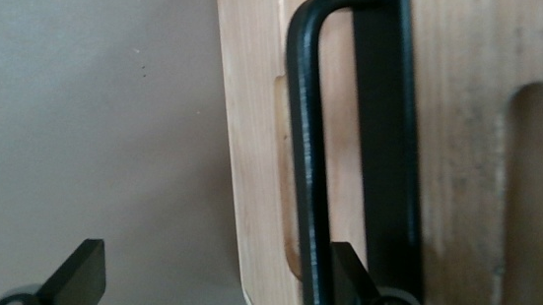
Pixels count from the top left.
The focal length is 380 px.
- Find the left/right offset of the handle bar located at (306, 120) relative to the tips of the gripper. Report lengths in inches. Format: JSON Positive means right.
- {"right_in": 1.3}
